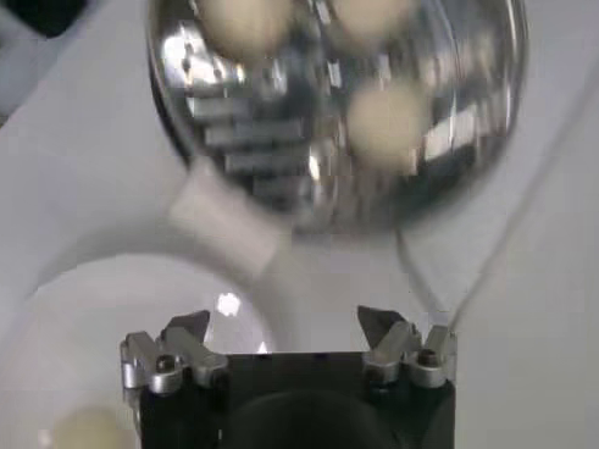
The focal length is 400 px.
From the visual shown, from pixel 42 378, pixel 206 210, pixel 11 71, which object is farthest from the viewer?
pixel 11 71

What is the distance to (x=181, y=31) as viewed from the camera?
1.060ft

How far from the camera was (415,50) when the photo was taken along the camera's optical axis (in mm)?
386

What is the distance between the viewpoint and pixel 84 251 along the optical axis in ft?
1.421

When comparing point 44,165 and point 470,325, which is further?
point 470,325

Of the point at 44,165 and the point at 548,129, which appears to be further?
the point at 548,129

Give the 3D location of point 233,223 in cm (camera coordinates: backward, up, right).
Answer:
(-28.8, 0.0, -4.8)

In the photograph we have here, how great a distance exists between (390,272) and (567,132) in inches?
14.22

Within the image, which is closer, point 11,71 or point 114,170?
point 114,170

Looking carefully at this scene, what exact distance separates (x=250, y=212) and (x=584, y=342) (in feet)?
1.979

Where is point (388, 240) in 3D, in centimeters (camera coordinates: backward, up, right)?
(-54.3, -2.2, 11.7)

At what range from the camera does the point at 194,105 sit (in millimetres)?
327

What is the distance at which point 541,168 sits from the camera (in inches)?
24.23

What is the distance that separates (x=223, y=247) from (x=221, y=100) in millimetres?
127

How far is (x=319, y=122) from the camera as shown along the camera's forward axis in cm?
35.9

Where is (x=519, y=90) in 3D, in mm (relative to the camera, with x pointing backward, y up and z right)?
(-327, 105, 172)

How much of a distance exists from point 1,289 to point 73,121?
0.651 ft

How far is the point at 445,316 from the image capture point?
22.19 inches

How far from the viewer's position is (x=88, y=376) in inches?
16.73

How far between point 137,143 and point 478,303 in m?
0.499

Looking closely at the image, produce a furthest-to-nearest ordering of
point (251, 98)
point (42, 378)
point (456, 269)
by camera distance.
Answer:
point (456, 269), point (42, 378), point (251, 98)

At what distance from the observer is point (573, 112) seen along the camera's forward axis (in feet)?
2.095

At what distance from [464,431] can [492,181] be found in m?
0.354
